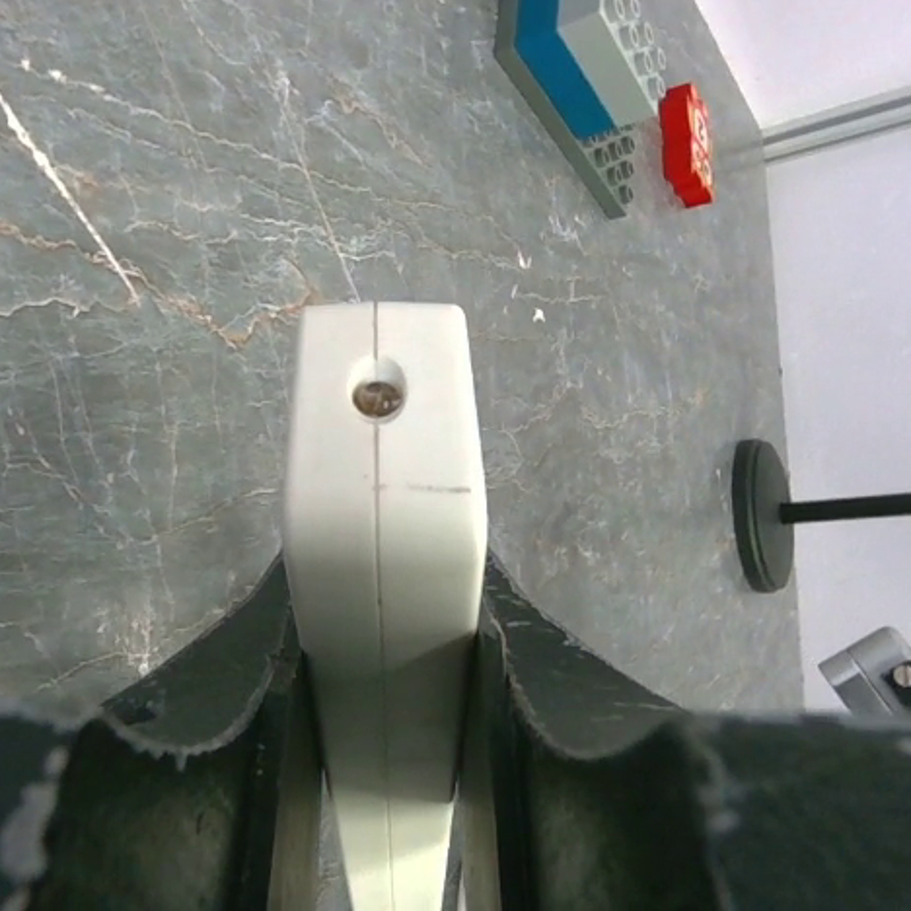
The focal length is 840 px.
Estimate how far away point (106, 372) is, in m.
0.18
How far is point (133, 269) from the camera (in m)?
0.19
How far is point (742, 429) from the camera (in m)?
0.64
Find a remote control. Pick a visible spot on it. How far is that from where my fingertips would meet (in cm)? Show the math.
Where the fingertips would meet: pixel (393, 555), depth ≈ 14.9 cm
Remote control: pixel (380, 503), depth ≈ 8.2 cm
Forward = object depth - fingertip depth = 8.2 - 14.9 = -6.7 cm
Right of the fingertips ≈ 0.0 cm
Down from the fingertips ≈ -1.4 cm
Total distance = √(forward² + right² + down²) = √((-6.7)² + 0.0² + (-1.4)²) = 6.8 cm
